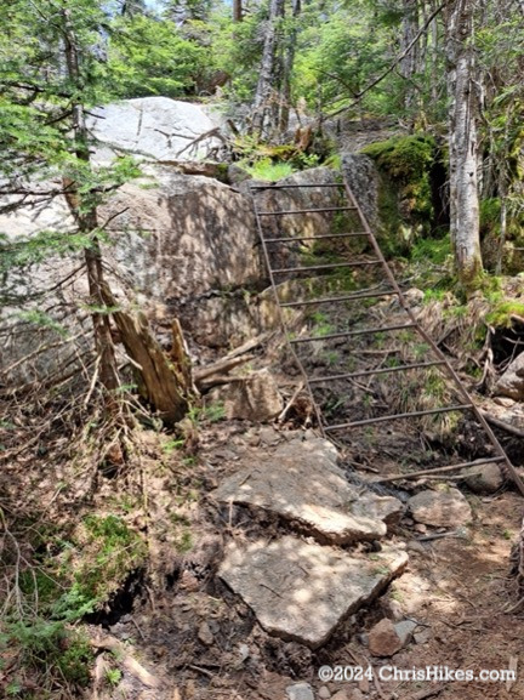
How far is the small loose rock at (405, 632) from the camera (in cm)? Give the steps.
Opposite edges: (396, 622), (406, 643)
True size ≈ 10.9 cm
Apparent size = √((406 - 396)² + (643 - 622)²) = 23 px
Focal length ≈ 500 px
Depth = focal length × true size / apparent size = 500 × 10.9 / 23 = 237.0 cm
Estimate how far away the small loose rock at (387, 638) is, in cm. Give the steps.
Opposite edges: (385, 618), (385, 657)
True size ≈ 17.9 cm
Apparent size = 657 - 618 = 39 px
Depth = focal length × true size / apparent size = 500 × 17.9 / 39 = 229.5 cm
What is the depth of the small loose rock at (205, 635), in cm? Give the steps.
Opposite edges: (201, 622), (211, 645)
True size ≈ 11.7 cm
Apparent size = √((211 - 201)² + (645 - 622)²) = 25 px
Depth = focal length × true size / apparent size = 500 × 11.7 / 25 = 234.0 cm
